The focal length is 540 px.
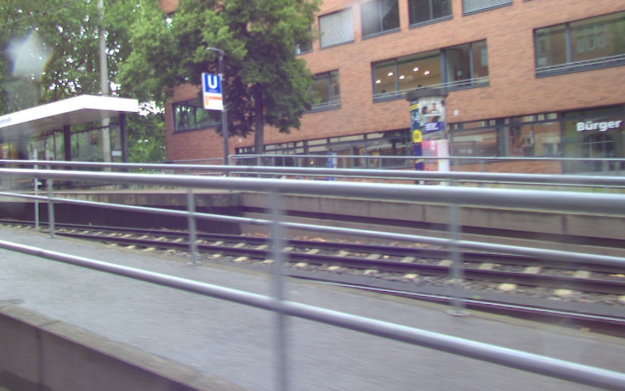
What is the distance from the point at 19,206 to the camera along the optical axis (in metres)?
19.9

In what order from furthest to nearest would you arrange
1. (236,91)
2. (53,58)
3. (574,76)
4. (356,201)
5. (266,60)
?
(53,58) > (574,76) > (236,91) > (266,60) > (356,201)

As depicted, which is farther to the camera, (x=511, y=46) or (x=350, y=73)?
(x=350, y=73)

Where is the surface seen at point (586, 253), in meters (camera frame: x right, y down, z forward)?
(4.31, 0.89, 9.50)

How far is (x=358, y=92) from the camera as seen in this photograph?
101ft

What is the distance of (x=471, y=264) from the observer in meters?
8.15

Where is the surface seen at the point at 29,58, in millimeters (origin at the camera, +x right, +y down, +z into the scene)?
(-17373, -8151, 31111)

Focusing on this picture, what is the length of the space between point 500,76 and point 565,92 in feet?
9.18

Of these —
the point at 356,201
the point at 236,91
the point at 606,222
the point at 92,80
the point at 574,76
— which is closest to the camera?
the point at 606,222

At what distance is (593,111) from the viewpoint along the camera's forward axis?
25.4 m

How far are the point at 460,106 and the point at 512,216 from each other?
18.6 metres

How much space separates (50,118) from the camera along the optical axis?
745 inches

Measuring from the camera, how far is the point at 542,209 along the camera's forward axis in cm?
1006

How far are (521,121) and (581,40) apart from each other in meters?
5.89

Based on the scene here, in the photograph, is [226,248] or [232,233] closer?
[226,248]

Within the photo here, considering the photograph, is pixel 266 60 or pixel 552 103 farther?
pixel 552 103

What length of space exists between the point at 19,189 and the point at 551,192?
18646 mm

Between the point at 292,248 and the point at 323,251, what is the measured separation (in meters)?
1.77

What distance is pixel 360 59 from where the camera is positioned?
30573 mm

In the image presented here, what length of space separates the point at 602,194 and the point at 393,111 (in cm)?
1532

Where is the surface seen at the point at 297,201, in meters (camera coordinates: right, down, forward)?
(-0.36, 0.13, 12.67)

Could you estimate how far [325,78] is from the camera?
3410 cm

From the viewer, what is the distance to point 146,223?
1602cm
